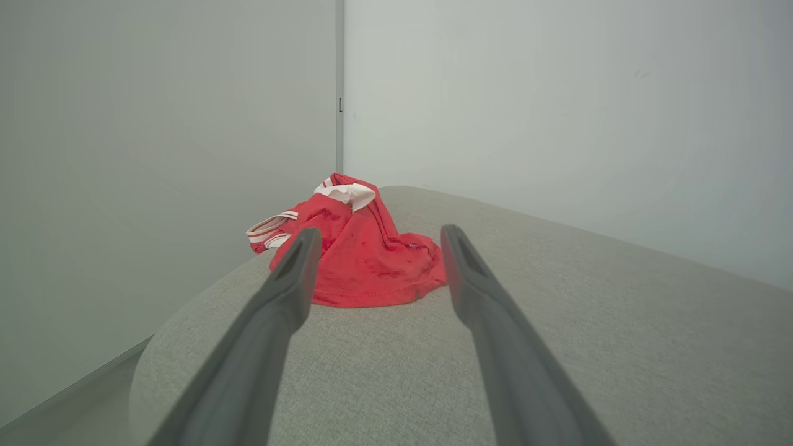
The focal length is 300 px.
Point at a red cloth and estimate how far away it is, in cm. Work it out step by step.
Position in the image: (381, 264)
Edge pixels: (310, 197), (401, 303)
Span in the image = √((401 − 310)² + (303 − 197)²) = 140 px
True span ≈ 16.2 cm
Depth = focal length × true span / span in the image = 300 × 16.2 / 140 = 34.7 cm
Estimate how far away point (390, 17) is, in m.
0.71
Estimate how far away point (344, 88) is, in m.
0.84
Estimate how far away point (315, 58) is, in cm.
72.8
